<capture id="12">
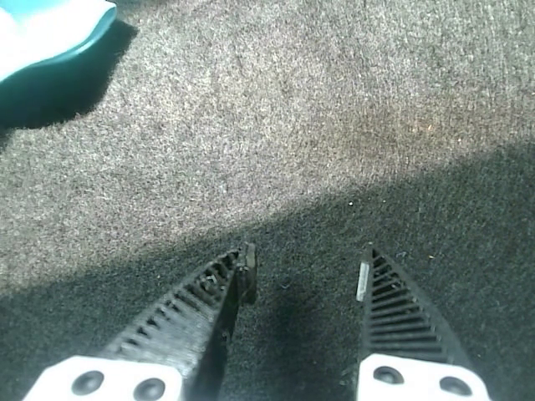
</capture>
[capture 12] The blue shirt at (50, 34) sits 17.5 centimeters from the camera.
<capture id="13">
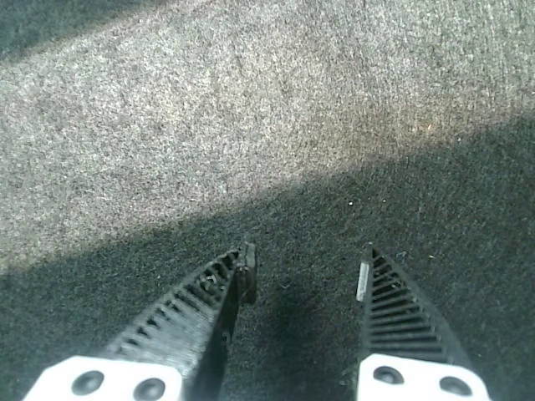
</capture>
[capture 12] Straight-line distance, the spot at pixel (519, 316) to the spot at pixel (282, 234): 9.8 centimeters.
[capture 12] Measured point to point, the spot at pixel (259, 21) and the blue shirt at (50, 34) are 9.6 centimeters apart.
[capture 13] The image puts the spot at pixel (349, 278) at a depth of 14.8 centimeters.
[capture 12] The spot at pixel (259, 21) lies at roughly 17.6 centimeters from the camera.
